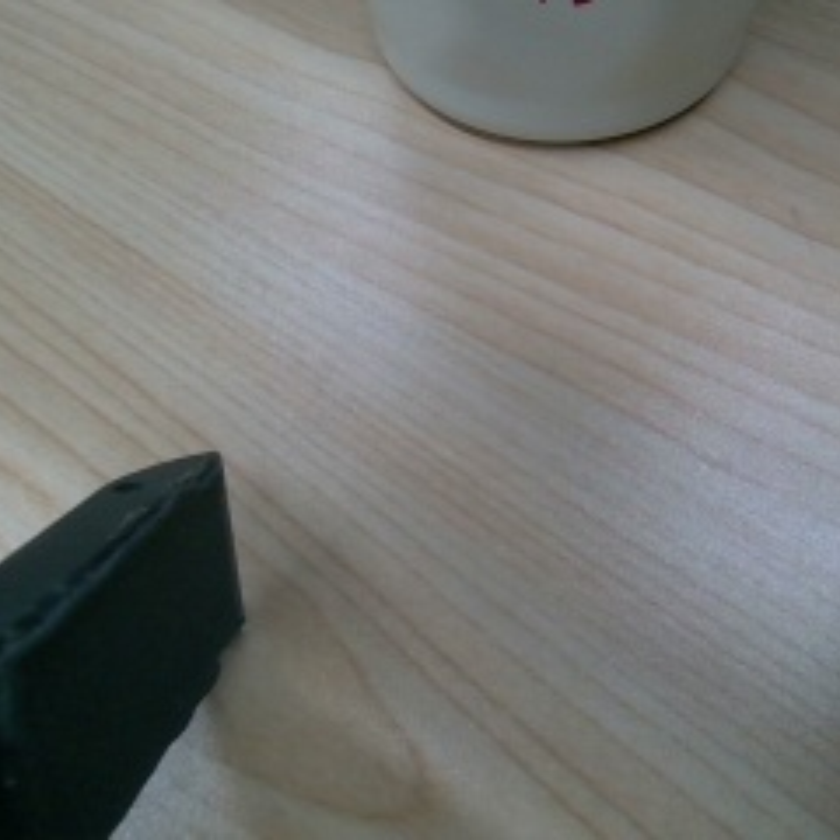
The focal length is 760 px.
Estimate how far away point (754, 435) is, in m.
0.108
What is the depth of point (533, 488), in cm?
10.5
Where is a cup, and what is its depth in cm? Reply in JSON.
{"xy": [551, 71], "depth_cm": 12.1}
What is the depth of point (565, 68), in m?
0.120
